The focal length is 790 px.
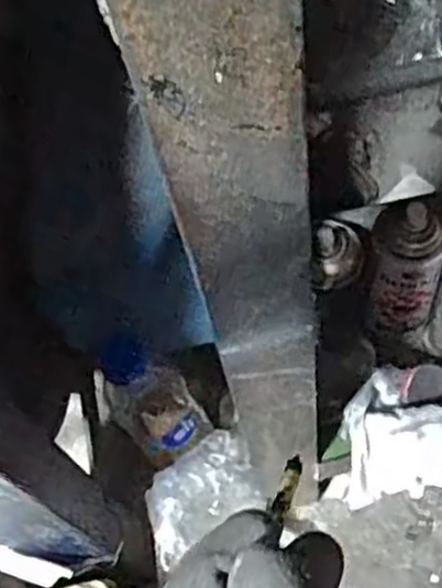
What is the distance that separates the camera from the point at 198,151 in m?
0.249

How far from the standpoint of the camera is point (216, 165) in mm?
256

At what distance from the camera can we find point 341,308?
0.706 meters

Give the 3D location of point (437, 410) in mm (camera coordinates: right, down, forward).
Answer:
(156, 85, 552)

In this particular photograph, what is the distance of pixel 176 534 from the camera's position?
0.570 meters

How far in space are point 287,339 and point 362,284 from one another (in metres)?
0.319

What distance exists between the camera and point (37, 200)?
51.5 centimetres

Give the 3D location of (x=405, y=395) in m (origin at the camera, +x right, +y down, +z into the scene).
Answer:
(0.144, 0.079, 0.600)

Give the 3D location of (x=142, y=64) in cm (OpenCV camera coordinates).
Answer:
(-2.0, -6.0, 21.5)

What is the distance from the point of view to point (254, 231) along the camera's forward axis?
0.291 metres

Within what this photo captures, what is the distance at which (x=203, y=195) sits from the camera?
10.63 inches

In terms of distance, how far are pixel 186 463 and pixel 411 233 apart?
25.5 cm

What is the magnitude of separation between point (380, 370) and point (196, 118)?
409mm

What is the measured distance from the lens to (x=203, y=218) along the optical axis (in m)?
0.281

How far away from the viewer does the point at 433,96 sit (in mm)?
862

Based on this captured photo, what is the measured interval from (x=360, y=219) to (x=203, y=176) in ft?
1.482
